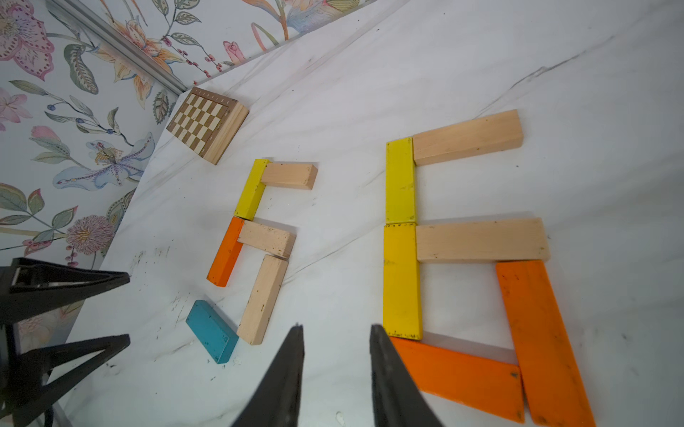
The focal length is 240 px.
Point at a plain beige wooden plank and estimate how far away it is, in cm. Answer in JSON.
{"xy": [490, 134], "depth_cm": 21.5}
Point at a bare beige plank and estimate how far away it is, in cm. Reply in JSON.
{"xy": [255, 319], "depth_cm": 27.0}
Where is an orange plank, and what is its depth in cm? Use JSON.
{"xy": [554, 389], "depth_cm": 14.3}
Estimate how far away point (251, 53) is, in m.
0.59
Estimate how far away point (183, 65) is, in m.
0.66
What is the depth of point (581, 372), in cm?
15.0
